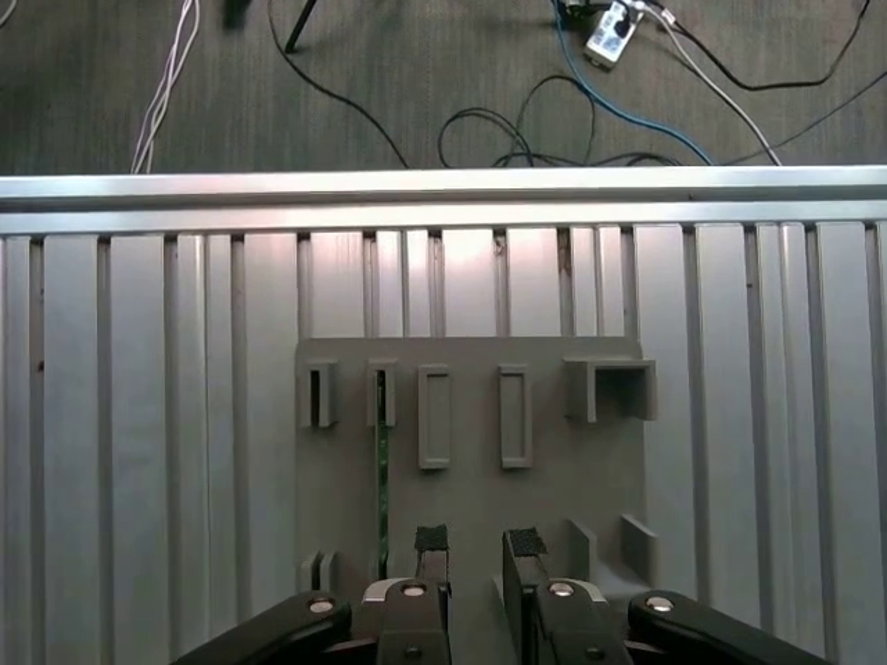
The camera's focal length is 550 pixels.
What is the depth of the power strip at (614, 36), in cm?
117.9
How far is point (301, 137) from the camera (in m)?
1.171
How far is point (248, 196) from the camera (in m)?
0.333
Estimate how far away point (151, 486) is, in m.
0.322
